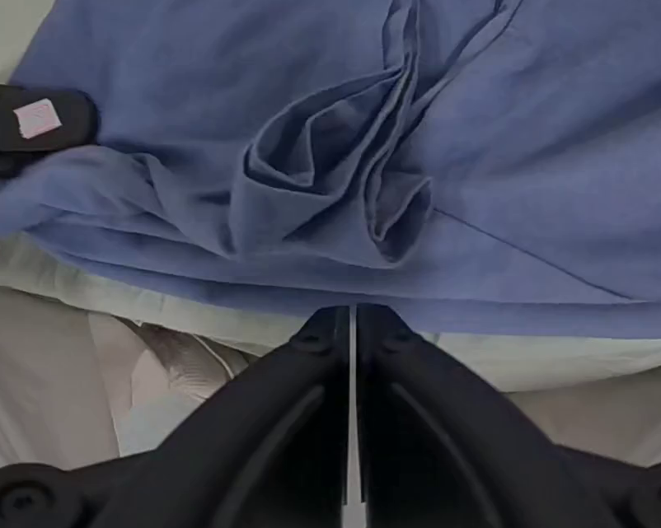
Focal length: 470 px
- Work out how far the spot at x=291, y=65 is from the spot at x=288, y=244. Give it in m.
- 0.085m.
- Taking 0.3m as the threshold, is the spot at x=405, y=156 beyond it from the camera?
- No.
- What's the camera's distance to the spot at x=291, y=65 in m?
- 0.196m.
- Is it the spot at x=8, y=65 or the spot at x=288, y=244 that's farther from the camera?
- The spot at x=8, y=65.
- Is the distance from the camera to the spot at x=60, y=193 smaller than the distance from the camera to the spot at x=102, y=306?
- Yes.
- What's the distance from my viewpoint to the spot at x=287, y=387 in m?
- 0.082m.
